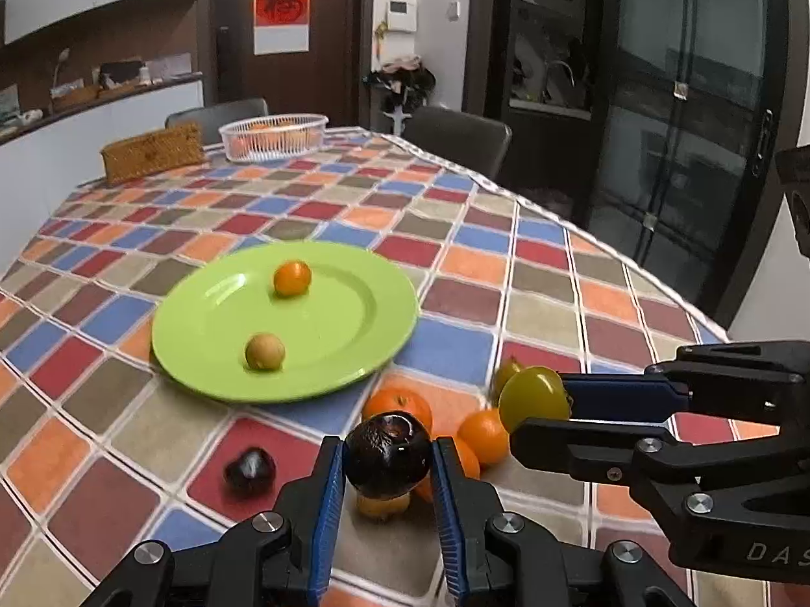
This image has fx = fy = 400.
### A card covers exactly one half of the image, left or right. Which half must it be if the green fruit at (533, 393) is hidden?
Right.

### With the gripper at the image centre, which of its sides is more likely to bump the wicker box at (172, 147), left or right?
Left.

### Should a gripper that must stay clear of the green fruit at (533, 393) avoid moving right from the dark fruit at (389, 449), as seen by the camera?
Yes.

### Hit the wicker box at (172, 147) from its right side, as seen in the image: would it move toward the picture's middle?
No.

